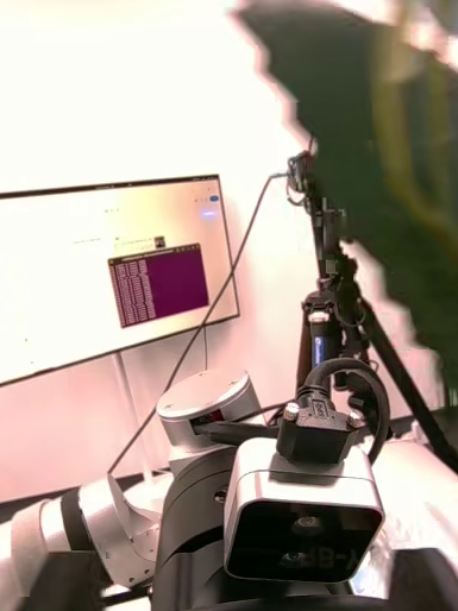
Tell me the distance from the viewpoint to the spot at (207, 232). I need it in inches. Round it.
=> 82
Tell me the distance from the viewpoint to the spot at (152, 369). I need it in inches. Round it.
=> 87
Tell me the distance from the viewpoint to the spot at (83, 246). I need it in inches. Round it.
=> 69
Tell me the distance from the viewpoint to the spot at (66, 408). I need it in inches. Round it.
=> 88
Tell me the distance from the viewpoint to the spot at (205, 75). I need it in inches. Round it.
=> 81
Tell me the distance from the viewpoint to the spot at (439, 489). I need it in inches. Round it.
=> 29
